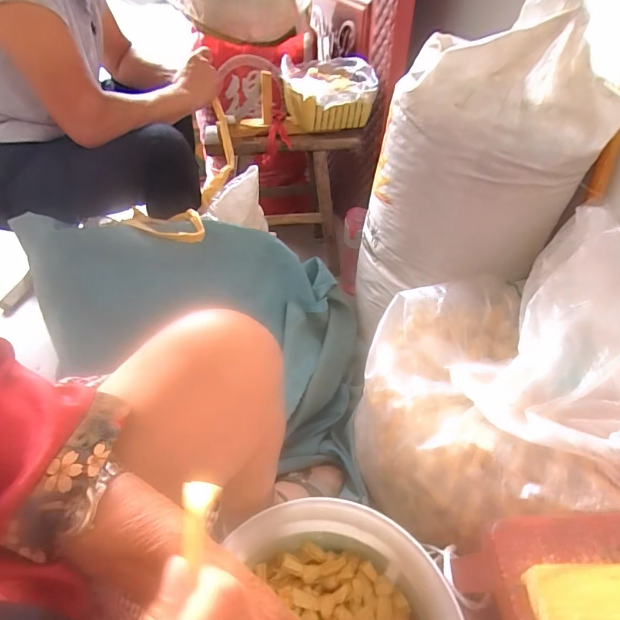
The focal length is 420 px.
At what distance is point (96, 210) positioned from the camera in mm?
793

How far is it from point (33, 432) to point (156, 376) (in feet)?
0.280

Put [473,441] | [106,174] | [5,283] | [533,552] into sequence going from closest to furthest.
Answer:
[533,552] → [473,441] → [106,174] → [5,283]

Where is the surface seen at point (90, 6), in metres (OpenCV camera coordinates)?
(-0.409, -0.564, 0.789)

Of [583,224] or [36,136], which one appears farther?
[36,136]

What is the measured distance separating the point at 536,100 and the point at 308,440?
593mm

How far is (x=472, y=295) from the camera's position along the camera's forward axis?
62.2 cm

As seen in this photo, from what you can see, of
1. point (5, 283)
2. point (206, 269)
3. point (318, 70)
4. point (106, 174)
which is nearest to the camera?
point (206, 269)

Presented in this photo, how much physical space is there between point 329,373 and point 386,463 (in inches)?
10.94

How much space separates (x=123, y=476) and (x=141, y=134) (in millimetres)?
628

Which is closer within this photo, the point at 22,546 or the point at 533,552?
the point at 22,546

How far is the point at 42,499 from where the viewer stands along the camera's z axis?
237 mm

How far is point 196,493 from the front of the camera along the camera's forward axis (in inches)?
8.62

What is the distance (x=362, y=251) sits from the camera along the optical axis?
0.835 m

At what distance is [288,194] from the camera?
119.2 cm

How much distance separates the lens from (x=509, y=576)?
258 mm

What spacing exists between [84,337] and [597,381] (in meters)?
0.775

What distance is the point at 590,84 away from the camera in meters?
0.507

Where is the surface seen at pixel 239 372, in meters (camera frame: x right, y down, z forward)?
(-0.055, 0.049, 0.323)

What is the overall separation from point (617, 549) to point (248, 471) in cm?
29.0

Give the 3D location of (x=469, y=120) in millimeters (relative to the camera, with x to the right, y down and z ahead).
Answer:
(194, -230, 523)

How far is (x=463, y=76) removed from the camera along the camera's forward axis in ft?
1.713

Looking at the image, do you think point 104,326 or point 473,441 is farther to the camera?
point 104,326
